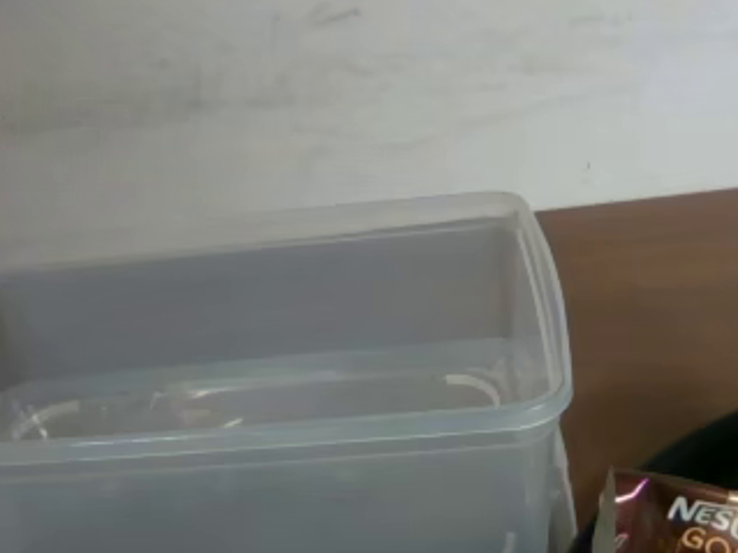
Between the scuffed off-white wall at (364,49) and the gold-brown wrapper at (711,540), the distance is 44 cm.
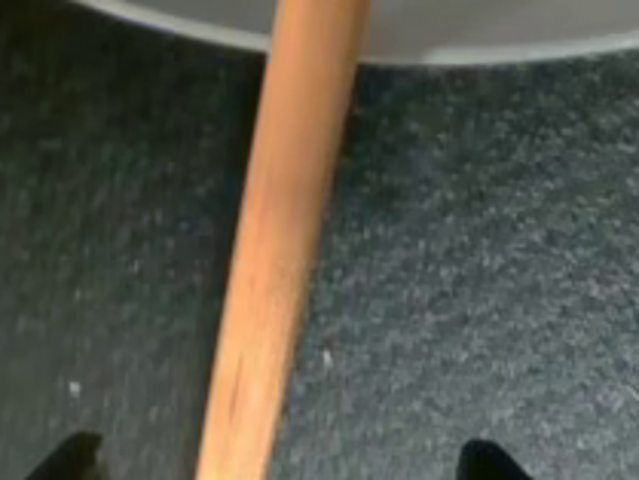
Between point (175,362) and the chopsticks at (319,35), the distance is 6 cm.
